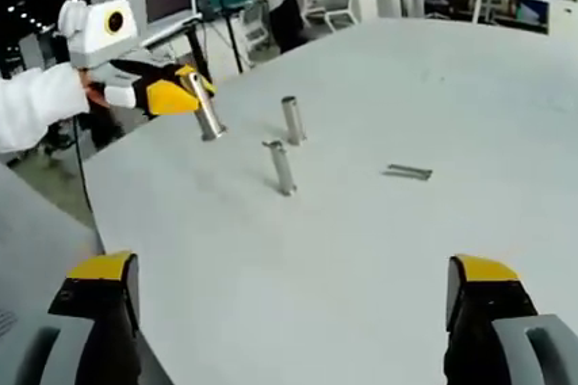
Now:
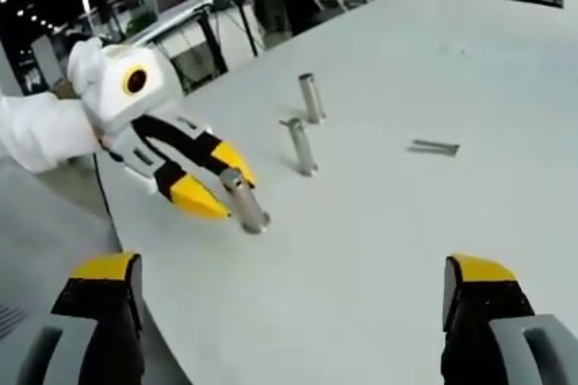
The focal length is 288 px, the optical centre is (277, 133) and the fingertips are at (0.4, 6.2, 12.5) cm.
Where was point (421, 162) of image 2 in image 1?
[397, 186]
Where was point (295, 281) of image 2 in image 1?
[275, 295]
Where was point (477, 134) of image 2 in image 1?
[452, 160]
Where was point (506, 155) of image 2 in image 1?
[480, 180]
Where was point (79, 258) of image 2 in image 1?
[71, 260]
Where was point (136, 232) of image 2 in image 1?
[122, 239]
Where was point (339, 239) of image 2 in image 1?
[316, 257]
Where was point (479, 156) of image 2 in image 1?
[454, 180]
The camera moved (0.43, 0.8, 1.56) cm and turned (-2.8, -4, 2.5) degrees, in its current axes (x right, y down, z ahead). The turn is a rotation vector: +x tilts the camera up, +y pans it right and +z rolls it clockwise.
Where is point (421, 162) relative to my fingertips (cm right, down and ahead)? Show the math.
Same point in image 1: (397, 186)
Lens distortion: too large to triangulate
Depth ≈ 25.6 cm
Right of the camera ≈ 14.1 cm
Down from the camera ≈ 2.9 cm
Offset = (right, down, depth) − fingertips = (14.1, 2.9, 25.6) − (0.4, 6.2, 12.5) = (13.7, -3.3, 13.1) cm
Between the fingers? no
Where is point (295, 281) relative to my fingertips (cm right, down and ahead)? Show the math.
Same point in image 1: (275, 295)
Lens distortion: too large to triangulate
Depth ≈ 19.6 cm
Right of the camera ≈ 1.3 cm
Down from the camera ≈ 11.1 cm
Offset = (right, down, depth) − fingertips = (1.3, 11.1, 19.6) − (0.4, 6.2, 12.5) = (0.9, 4.9, 7.1) cm
Between the fingers? no
